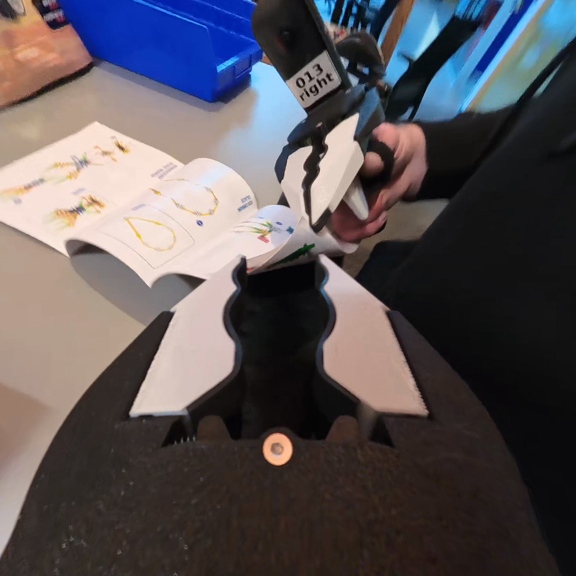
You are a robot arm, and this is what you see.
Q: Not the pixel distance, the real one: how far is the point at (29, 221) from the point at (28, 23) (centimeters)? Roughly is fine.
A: 31 cm
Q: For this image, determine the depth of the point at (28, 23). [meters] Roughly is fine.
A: 0.34 m
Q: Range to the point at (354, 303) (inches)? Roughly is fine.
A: 4 in
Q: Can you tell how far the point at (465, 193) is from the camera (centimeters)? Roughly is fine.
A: 22 cm
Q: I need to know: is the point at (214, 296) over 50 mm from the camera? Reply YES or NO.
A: YES
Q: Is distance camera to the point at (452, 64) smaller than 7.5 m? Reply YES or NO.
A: YES
